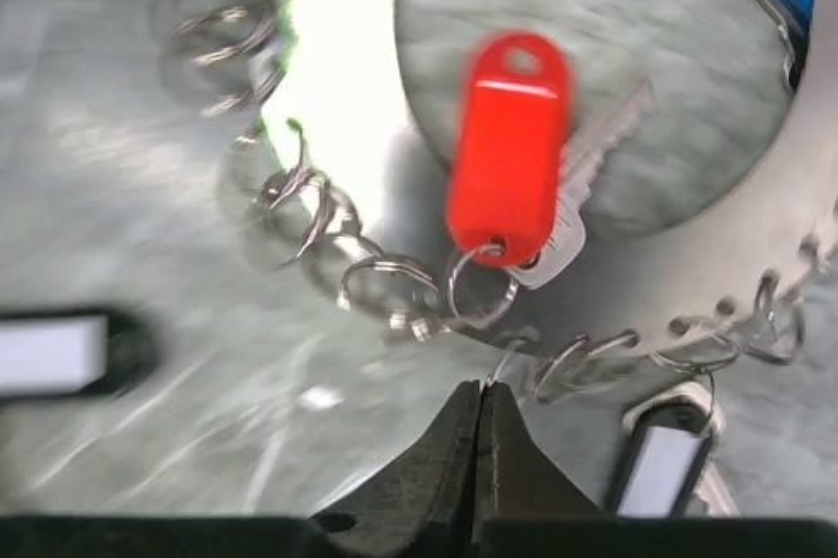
> How long would the red-tagged key @ (x=517, y=104) be if I held it up to a ruler in mm? Just the number.
47
> is the red-tagged key @ (x=517, y=104) thinner than 40 mm across
Return a boolean.
True
> Please tell me the depth of the pale silvery key @ (x=604, y=131) as seen from the camera. In mm, please. Just the number.
149
